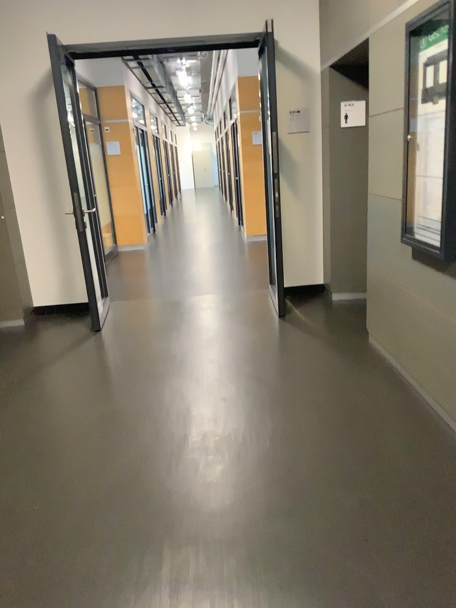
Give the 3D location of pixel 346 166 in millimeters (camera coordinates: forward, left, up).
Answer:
(4555, -1062, 1225)

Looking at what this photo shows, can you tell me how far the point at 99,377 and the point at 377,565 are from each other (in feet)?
7.49

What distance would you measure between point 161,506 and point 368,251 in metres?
2.35

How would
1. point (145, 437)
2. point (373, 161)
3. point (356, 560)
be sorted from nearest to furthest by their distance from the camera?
point (356, 560), point (145, 437), point (373, 161)

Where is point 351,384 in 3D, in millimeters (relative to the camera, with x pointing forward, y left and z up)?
(3143, -762, -513)

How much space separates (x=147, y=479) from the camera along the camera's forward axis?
235 cm

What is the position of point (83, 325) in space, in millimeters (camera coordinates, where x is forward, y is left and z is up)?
(4711, 1359, -216)

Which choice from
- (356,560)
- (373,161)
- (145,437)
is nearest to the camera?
(356,560)

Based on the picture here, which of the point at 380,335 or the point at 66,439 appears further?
the point at 380,335

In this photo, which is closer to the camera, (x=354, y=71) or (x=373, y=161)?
(x=373, y=161)

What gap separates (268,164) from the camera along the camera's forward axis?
416 cm

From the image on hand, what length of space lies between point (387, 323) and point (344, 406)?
29.5 inches

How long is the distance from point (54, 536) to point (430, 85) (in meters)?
2.59

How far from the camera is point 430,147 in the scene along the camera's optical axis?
2.45 m

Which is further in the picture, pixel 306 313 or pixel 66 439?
pixel 306 313

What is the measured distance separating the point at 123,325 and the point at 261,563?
121 inches

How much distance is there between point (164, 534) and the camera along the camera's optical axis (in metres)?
1.99

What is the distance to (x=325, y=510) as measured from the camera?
2.07 meters

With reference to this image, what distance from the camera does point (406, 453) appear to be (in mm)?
2412

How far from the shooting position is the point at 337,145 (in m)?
4.60

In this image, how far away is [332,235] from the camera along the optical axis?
4.79 m

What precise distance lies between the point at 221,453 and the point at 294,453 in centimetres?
36

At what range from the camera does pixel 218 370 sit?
138 inches
